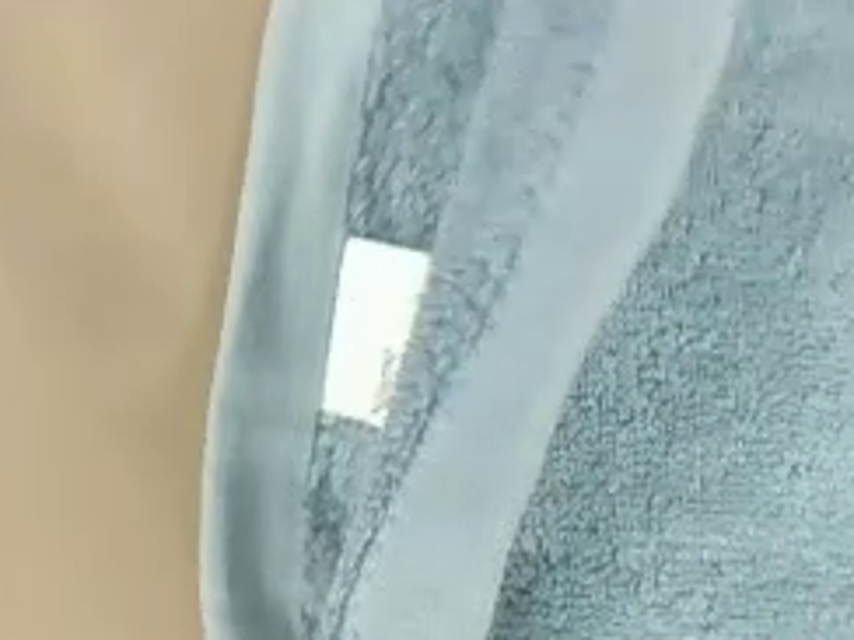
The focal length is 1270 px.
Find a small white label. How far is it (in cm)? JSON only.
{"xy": [365, 337], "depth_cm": 21.3}
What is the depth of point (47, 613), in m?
0.231
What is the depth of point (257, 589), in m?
0.223
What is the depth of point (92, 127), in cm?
21.0
